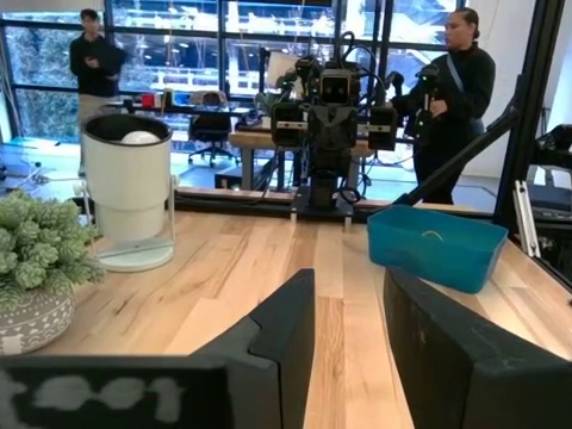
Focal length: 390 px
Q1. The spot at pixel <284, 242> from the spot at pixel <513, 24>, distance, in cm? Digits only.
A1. 370.0

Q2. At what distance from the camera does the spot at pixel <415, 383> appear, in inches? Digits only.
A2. 3.1

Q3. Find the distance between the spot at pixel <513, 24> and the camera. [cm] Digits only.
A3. 324.1

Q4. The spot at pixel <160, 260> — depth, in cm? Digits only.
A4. 56.0

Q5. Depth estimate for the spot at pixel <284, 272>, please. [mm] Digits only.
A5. 553

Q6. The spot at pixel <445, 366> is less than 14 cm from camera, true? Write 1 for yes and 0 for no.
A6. 1

